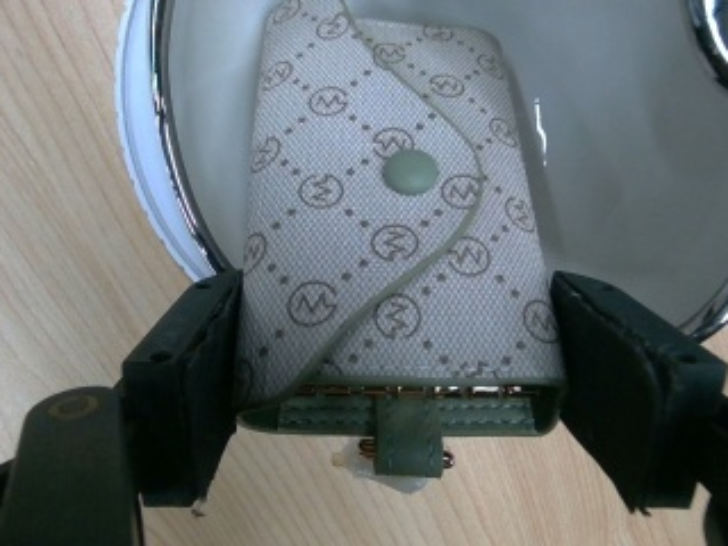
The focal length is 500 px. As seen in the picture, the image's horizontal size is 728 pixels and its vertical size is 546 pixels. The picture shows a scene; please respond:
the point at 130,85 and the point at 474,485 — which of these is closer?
the point at 130,85

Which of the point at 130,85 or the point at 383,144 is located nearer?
the point at 383,144

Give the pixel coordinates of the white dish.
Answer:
[604, 137]

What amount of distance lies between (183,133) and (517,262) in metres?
0.071

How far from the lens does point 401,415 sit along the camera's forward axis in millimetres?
82

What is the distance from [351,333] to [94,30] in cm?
13.7

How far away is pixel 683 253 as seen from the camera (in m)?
0.104

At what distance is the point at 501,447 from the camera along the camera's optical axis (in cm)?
21.5

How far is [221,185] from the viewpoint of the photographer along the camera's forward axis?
0.093 meters

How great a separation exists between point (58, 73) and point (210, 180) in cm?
10.0

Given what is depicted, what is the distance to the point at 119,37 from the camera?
143 millimetres

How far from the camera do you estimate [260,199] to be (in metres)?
0.090

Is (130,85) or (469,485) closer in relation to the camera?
(130,85)

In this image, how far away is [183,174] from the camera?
99 mm

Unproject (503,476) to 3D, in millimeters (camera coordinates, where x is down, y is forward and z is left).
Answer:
(90, 218, -62)

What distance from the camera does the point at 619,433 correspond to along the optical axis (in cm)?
7.4

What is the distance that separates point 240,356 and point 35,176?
11.7cm

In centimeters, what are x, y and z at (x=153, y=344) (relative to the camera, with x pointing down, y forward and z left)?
(1.0, 6.9, 3.0)

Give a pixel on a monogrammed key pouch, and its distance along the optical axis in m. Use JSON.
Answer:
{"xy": [385, 228], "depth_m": 0.087}
